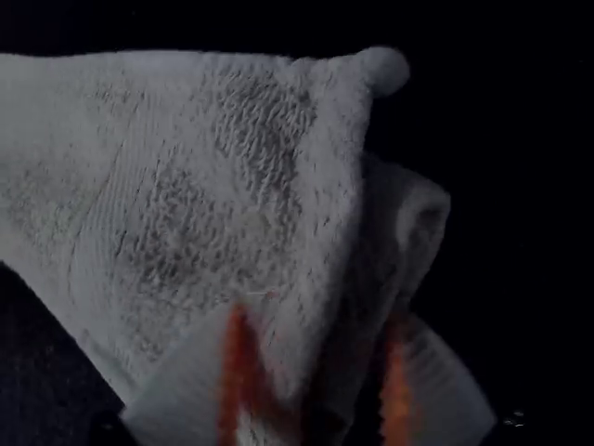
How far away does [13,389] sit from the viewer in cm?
20.2

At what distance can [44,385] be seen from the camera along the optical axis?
7.49 inches

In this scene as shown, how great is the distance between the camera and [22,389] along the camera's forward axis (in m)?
0.199

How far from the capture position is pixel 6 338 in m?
0.208

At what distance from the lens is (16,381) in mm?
203
